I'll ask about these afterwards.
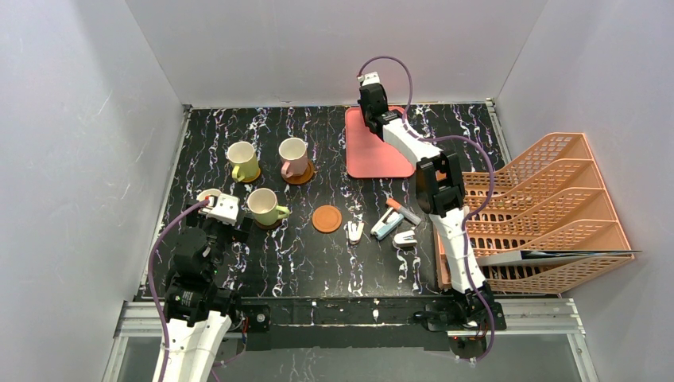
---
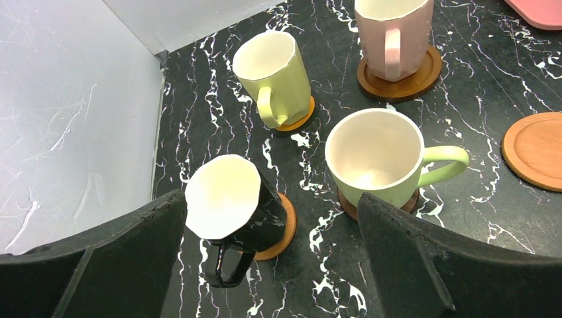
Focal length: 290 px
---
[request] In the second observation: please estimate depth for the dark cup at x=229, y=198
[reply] The estimated depth of the dark cup at x=229, y=198 from the camera is 27.1 centimeters.
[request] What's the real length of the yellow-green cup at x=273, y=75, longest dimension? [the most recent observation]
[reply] End to end, the yellow-green cup at x=273, y=75 spans about 13.4 centimeters.
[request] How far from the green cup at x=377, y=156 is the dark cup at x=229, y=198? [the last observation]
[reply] From the dark cup at x=229, y=198 to the green cup at x=377, y=156 it is 15.9 centimeters.
